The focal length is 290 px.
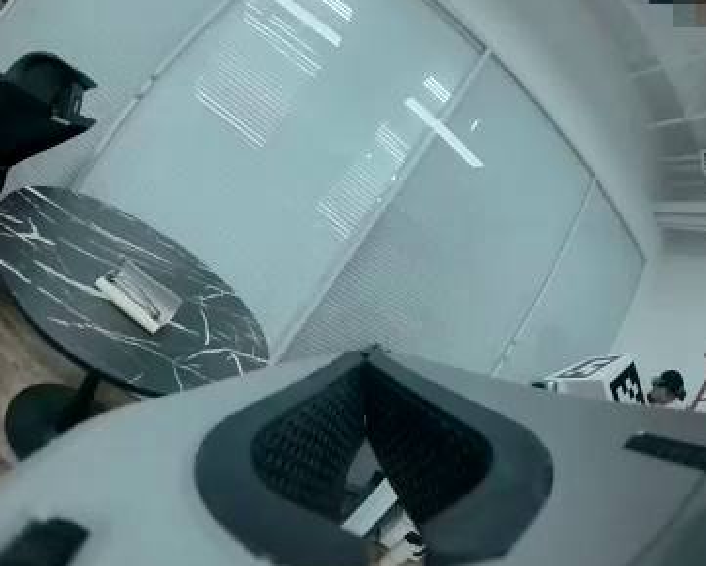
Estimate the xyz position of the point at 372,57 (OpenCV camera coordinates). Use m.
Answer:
(0.083, -0.978, 1.050)

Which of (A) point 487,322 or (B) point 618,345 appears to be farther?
(B) point 618,345

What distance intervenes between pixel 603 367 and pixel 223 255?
3.826 feet

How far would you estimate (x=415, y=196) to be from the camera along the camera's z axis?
1.243 meters

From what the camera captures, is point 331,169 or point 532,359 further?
point 532,359

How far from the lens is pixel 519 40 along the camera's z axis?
3.827 ft

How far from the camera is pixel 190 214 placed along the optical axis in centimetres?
105.1

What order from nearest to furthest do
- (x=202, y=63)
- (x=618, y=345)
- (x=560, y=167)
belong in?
1. (x=202, y=63)
2. (x=560, y=167)
3. (x=618, y=345)

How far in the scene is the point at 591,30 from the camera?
1.255 meters

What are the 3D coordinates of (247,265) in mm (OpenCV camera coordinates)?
(-418, -60, 1146)

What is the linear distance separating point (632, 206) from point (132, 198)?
3070 mm

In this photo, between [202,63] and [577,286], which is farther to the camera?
[577,286]

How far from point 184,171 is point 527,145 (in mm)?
1678

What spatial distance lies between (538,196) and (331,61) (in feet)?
4.260

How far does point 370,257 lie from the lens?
1.259m

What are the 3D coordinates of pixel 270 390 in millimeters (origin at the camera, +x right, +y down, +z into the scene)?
(-24, 33, 88)

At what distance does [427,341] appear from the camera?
4.685 feet

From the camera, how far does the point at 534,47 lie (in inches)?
47.19

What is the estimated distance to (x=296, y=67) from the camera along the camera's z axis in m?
0.996

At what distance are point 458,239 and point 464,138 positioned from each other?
0.495 m

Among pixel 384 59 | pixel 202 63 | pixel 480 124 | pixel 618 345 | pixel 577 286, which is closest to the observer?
pixel 202 63

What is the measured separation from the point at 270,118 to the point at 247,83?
7.22 inches

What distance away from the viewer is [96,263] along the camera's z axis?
56.6 centimetres
